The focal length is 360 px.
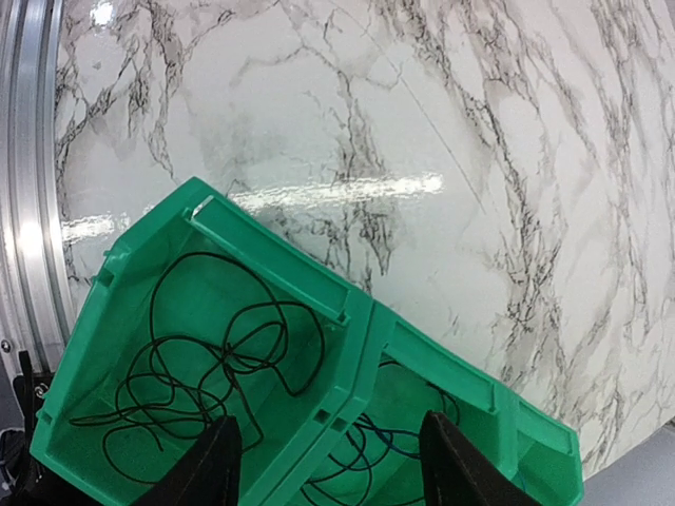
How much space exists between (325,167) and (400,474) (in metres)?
0.23

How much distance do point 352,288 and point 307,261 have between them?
0.094ft

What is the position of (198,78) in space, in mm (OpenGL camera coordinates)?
(-83, 109, -204)

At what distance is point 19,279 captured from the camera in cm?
19.7

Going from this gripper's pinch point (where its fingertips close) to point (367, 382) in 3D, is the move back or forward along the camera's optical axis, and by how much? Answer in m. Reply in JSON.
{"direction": "forward", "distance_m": 0.067}

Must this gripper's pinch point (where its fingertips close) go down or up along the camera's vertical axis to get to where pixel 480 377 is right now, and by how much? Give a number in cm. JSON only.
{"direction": "down", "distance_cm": 3.1}

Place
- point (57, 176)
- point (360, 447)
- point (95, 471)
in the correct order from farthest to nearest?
point (360, 447)
point (57, 176)
point (95, 471)

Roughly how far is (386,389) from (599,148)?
279mm

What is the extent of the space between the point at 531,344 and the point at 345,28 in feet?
0.91

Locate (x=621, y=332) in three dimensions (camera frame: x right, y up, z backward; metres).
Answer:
(0.297, -0.084, -0.280)

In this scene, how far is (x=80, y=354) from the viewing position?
134 mm

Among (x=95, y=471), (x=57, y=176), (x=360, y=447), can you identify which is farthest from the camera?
(x=360, y=447)

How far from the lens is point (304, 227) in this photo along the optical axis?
223 millimetres

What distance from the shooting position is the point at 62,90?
188 mm

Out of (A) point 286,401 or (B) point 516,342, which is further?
(B) point 516,342

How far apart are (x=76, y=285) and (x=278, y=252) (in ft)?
0.48

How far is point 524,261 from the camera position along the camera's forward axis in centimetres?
25.0

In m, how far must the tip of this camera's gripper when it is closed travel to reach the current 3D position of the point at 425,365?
0.12

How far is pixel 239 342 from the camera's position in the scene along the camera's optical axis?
0.717ft

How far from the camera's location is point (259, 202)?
21.7cm

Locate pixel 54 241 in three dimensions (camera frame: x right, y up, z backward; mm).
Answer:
(-188, 6, -199)

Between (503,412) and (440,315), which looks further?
(440,315)

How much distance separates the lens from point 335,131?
0.724 feet

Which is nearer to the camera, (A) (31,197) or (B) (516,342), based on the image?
(A) (31,197)

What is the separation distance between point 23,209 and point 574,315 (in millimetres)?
444

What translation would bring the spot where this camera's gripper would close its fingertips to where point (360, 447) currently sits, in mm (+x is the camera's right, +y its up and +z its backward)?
(21, -91, -143)

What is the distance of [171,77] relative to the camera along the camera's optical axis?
0.660 ft
